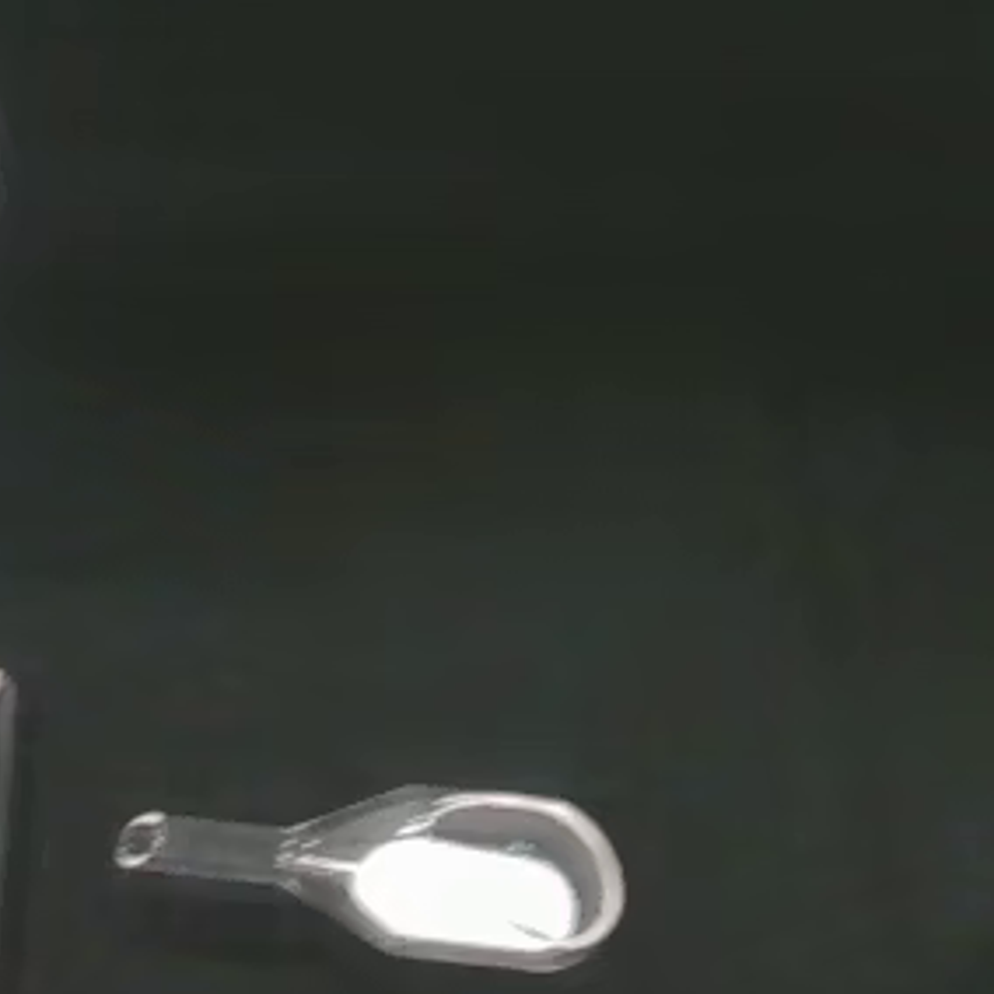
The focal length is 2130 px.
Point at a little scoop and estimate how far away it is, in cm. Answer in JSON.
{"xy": [502, 880], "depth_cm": 46.4}
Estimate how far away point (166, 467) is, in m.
0.536
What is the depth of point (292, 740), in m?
0.489
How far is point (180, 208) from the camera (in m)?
0.594
